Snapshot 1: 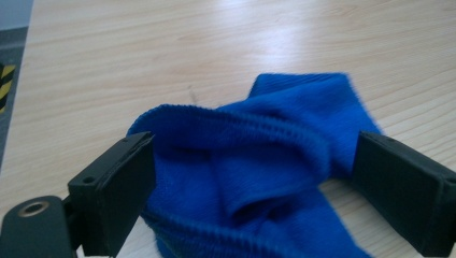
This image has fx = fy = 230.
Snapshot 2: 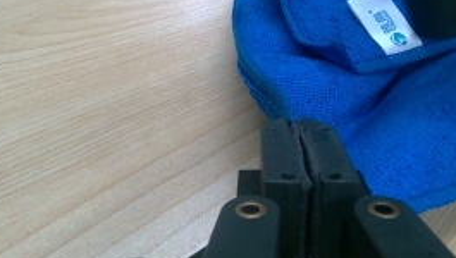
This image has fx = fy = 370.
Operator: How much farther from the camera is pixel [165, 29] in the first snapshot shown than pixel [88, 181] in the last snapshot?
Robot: 13.0 centimeters.
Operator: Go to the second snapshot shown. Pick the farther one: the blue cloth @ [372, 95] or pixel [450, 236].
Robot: The blue cloth @ [372, 95].
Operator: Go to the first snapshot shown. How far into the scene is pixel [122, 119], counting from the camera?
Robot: 19.7 centimeters.
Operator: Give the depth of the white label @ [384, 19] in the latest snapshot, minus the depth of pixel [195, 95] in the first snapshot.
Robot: -4.3 centimeters.
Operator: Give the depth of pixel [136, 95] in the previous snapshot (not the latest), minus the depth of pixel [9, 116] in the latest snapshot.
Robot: 4.8 centimeters.
